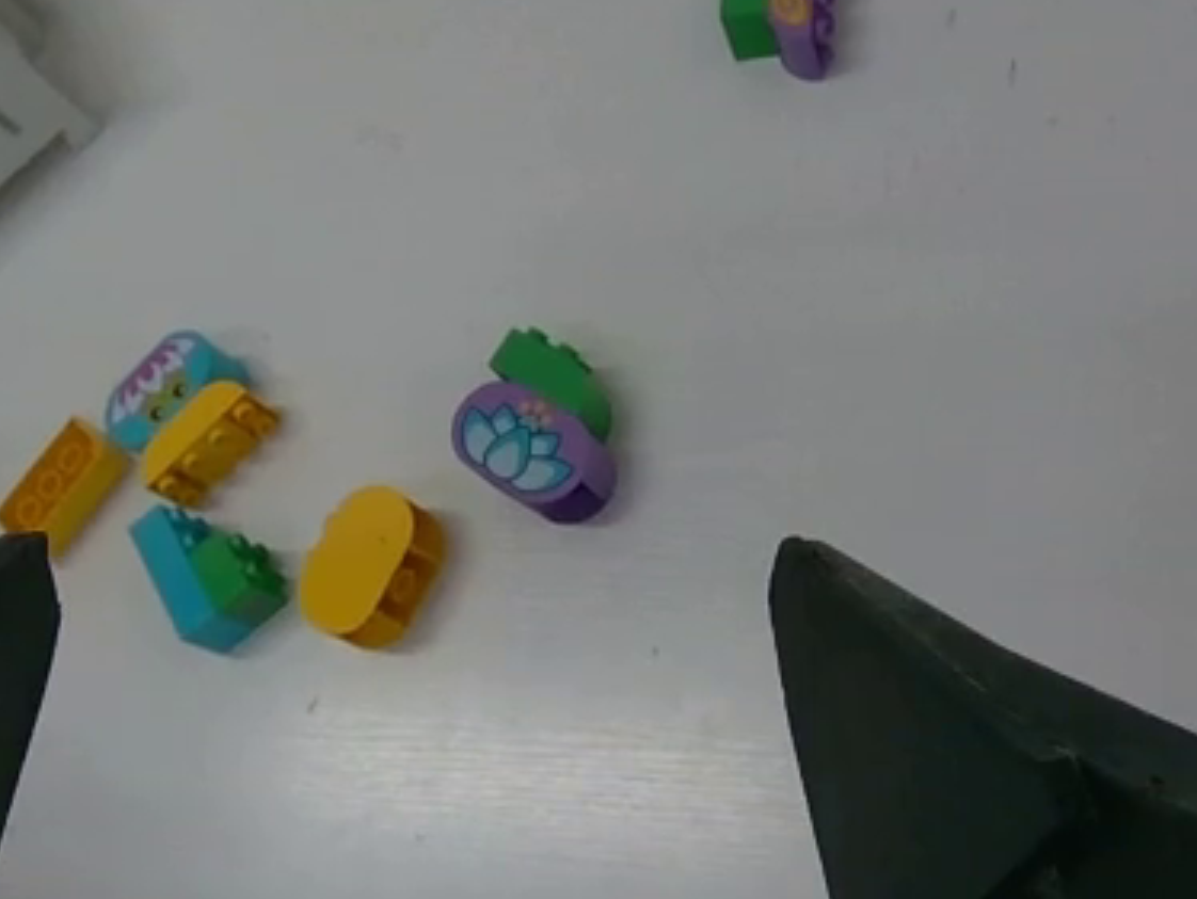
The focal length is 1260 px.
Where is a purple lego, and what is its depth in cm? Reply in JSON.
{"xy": [532, 449], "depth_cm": 48.2}
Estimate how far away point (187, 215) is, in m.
0.66
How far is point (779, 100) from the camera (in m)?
0.53
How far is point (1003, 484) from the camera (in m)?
0.44
